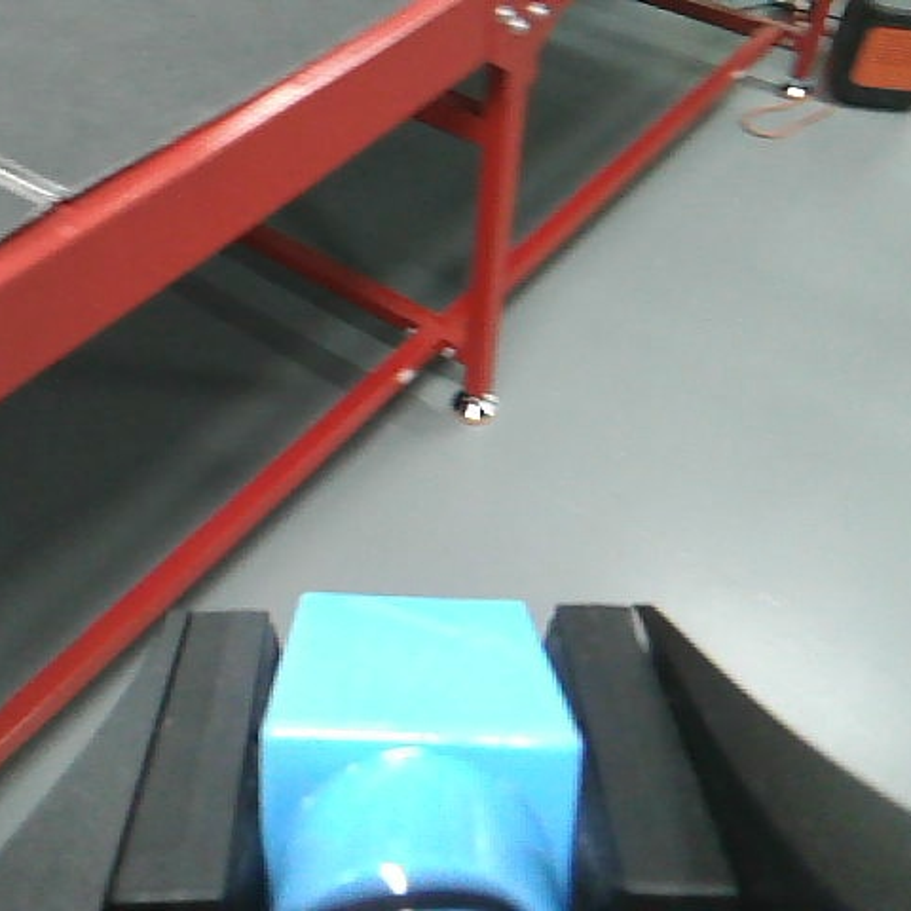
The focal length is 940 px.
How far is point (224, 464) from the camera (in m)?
1.529
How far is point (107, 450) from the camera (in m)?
1.539
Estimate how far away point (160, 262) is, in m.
0.807
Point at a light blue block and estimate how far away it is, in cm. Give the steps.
Position in the image: (422, 741)
Edge pixels: (260, 752), (581, 752)
Size in the image = 581 - 260 = 321 px
Real size ≈ 3.2 cm
Distance from the camera = focal length * real size / size in the image = 940 * 3.2 / 321 = 9.4 cm
